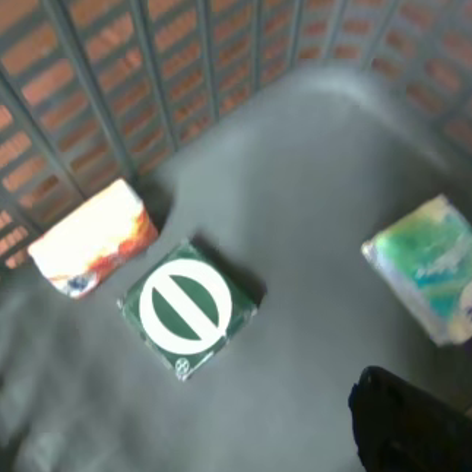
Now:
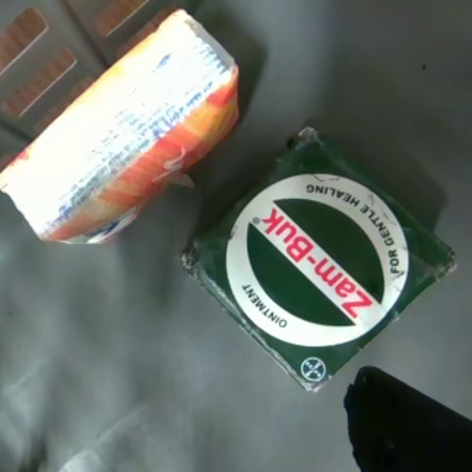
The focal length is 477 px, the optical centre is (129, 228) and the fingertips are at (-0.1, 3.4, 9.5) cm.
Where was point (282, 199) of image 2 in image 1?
[171, 274]
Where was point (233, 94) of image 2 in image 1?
[144, 218]
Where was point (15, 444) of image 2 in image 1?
[9, 424]
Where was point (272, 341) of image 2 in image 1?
[162, 350]
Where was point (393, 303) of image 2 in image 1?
[225, 329]
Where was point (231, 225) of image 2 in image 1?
[143, 285]
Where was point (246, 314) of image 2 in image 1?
[148, 335]
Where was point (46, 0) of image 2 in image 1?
[60, 172]
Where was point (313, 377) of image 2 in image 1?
[182, 370]
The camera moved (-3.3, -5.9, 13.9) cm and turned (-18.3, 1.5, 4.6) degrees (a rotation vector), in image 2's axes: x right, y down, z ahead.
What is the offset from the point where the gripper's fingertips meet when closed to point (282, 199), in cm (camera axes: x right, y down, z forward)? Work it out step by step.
Same point in image 1: (171, 274)
Lens distortion: small
With the camera's turn undone = (171, 274) rotated by (18.3, -1.5, -4.6) degrees = (156, 117)
Parallax in x = 156 − 282 = -126 px
Pixels from centre = 156 − 129 = 27 px
Depth = (focal length × move right − pixels from centre × move ahead) ÷ parallax = (477 × (-3.3) − 27 × 13.9) ÷ (-126) = (-1574.1 − 375.3) ÷ (-126) = -1949.4 ÷ (-126) = 15.5 cm
Right of the camera = (x − centre x) × depth ÷ focal length = (282 − 129) × 15.5 ÷ 477 = 5.0 cm
Down from the camera = (y − centre y) × depth ÷ focal length = (199 − 228) × 15.5 ÷ 477 = -0.9 cm
Offset = (right, down, depth) − fingertips = (5.0, -0.9, 15.5) − (-0.1, 3.4, 9.5) = (5.1, -4.3, 6.0) cm
Between the fingers? no
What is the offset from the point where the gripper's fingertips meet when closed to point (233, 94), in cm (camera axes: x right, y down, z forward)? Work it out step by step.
Same point in image 1: (144, 218)
Lens distortion: small
With the camera's turn undone = (144, 218) rotated by (18.3, -1.5, -4.6) degrees = (125, 59)
Parallax in x = 125 − 233 = -108 px
Pixels from centre = 125 − 129 = -4 px
Depth = (focal length × move right − pixels from centre × move ahead) ÷ parallax = (477 × (-3.3) − (-4) × 13.9) ÷ (-108) = (-1574.1 − (-55.6)) ÷ (-108) = -1518.5 ÷ (-108) = 14.1 cm
Right of the camera = (x − centre x) × depth ÷ focal length = (233 − 129) × 14.1 ÷ 477 = 3.1 cm
Down from the camera = (y − centre y) × depth ÷ focal length = (94 − 228) × 14.1 ÷ 477 = -4.0 cm
Offset = (right, down, depth) − fingertips = (3.1, -4.0, 14.1) − (-0.1, 3.4, 9.5) = (3.2, -7.4, 4.6) cm
Between the fingers? no
